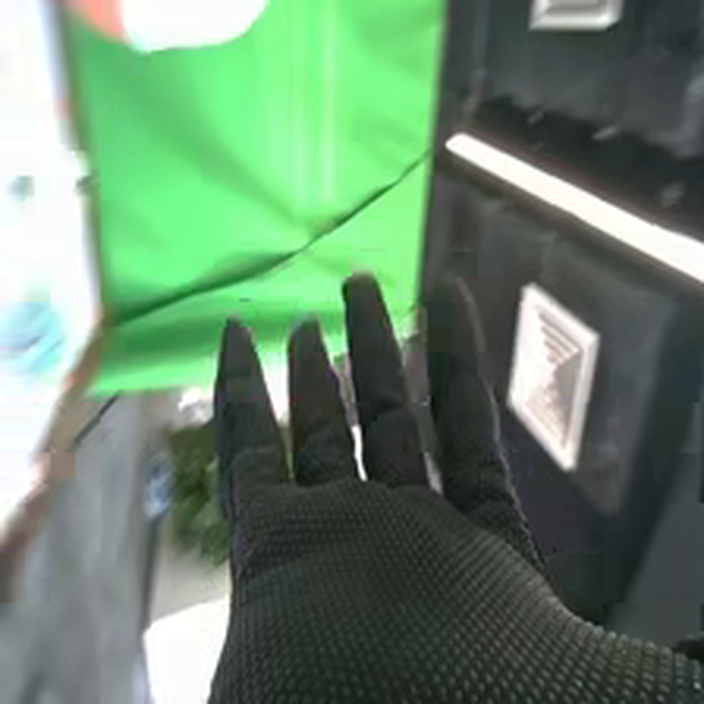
| point (661, 149) camera distance | 1.3 m |
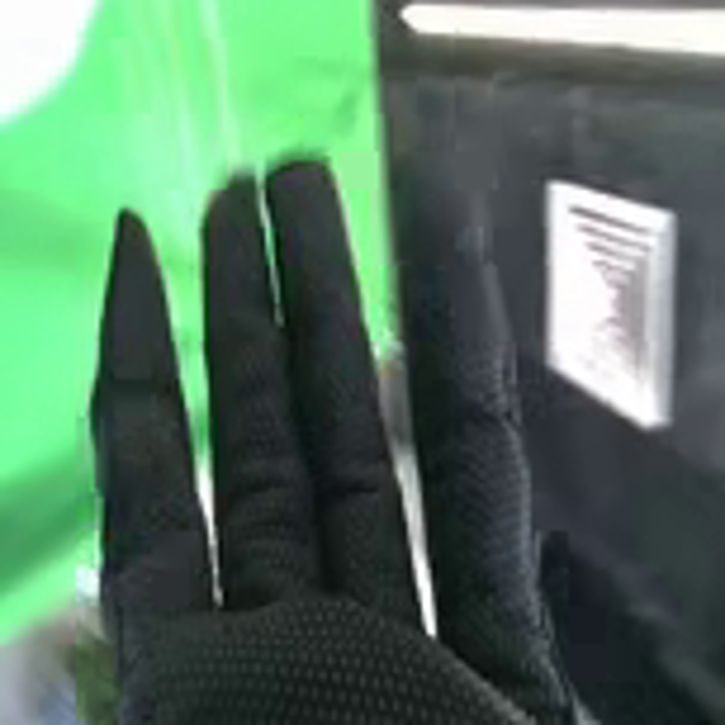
| point (642, 703) camera distance | 2.0 m |
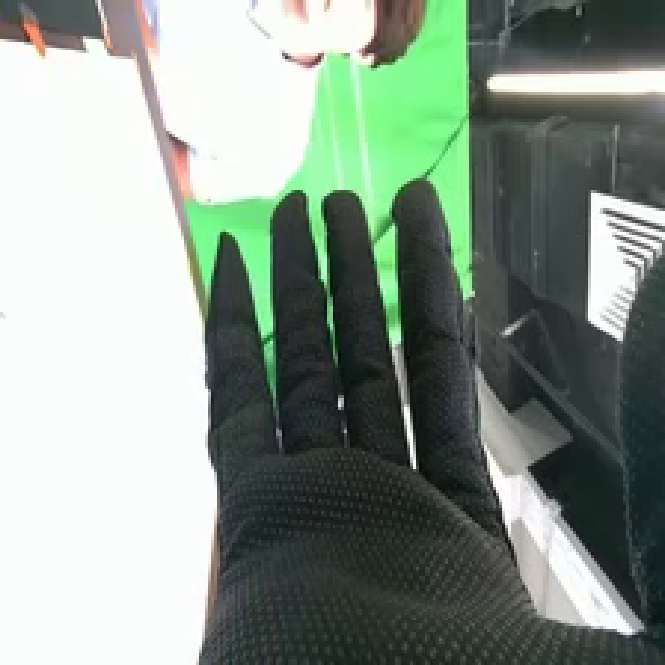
| point (126, 200) camera distance | 0.3 m |
